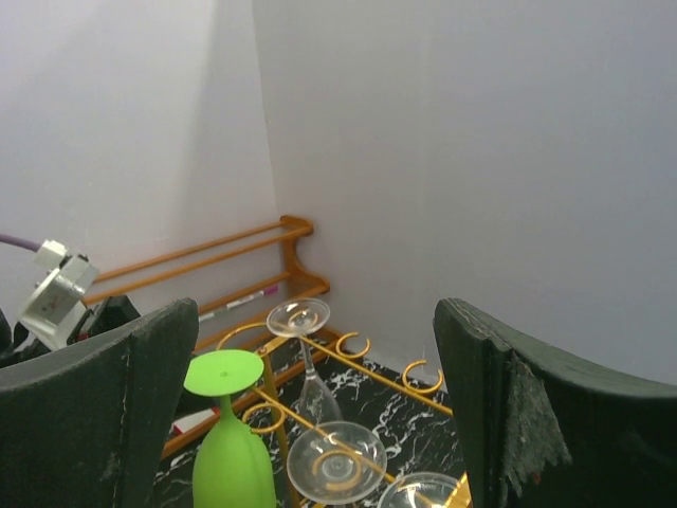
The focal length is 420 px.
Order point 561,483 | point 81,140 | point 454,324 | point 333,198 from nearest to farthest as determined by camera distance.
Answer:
point 561,483 → point 454,324 → point 81,140 → point 333,198

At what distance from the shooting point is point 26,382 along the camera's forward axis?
71mm

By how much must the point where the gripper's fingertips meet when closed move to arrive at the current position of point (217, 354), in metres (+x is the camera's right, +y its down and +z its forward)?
(-0.114, 0.079, 0.265)

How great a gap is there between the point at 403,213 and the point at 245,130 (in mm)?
390

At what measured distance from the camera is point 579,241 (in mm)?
616

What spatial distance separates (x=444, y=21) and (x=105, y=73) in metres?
0.555

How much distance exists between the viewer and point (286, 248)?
3.342 ft

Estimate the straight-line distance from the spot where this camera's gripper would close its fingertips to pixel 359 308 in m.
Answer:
0.803

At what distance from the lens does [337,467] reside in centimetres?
28.6

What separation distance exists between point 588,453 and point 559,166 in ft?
2.062

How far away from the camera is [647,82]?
509 mm

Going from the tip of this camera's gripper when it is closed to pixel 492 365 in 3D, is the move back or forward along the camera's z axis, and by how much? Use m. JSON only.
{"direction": "back", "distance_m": 0.049}

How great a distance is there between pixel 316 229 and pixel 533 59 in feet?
1.768

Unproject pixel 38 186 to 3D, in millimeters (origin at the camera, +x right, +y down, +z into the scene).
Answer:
(-470, -111, 644)

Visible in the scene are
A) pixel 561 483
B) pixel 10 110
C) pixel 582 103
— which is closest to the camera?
pixel 561 483

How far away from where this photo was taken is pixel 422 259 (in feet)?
2.633

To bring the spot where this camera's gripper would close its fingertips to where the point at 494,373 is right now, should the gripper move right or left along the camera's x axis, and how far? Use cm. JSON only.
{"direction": "right", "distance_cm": 4.5}

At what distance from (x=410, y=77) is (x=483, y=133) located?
0.521 ft

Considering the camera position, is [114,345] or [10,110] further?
[10,110]

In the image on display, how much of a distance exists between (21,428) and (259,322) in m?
0.795

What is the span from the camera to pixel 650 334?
594 millimetres

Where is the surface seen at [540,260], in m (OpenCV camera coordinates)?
(0.321, 0.005, 0.662)

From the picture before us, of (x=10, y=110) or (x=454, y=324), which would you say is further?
(x=10, y=110)

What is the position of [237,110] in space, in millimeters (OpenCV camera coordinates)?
(-215, -311, 875)

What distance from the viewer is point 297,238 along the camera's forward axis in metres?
1.001

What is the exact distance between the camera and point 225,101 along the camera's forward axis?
85.0 centimetres

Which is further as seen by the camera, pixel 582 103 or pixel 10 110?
pixel 10 110
